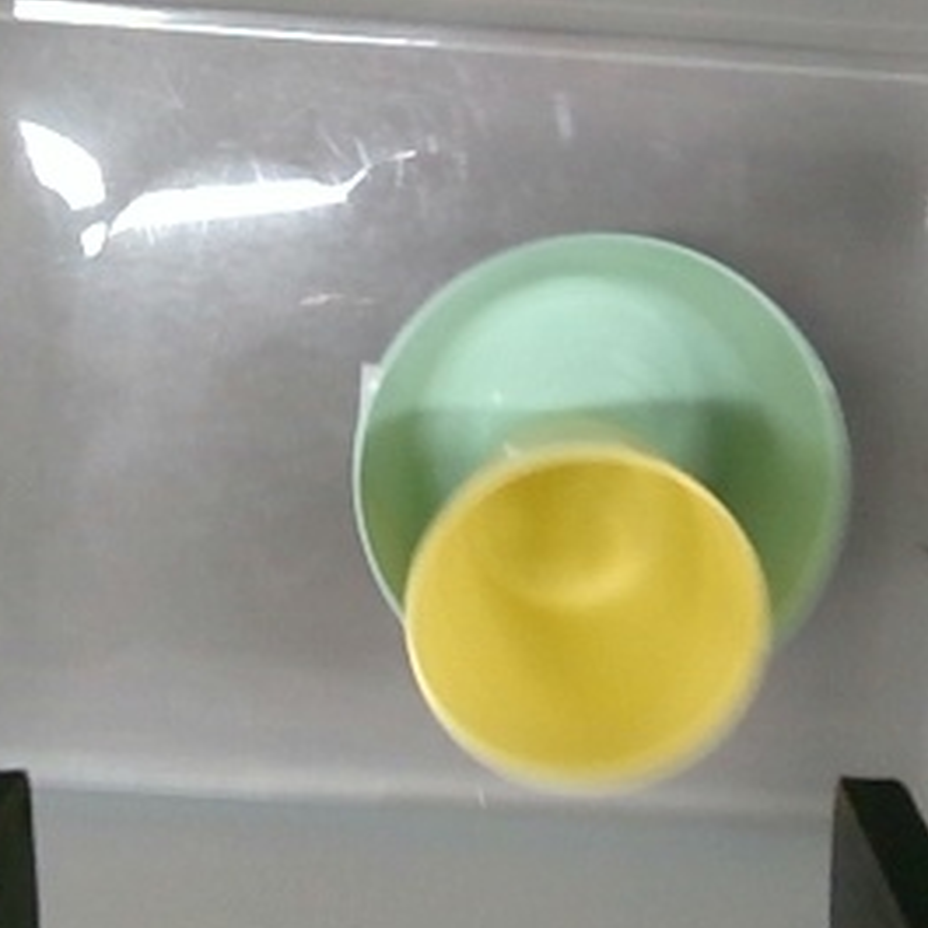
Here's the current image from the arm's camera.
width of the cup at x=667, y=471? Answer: approximately 12.3 centimeters
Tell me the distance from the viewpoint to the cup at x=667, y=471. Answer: approximately 28.6 centimeters
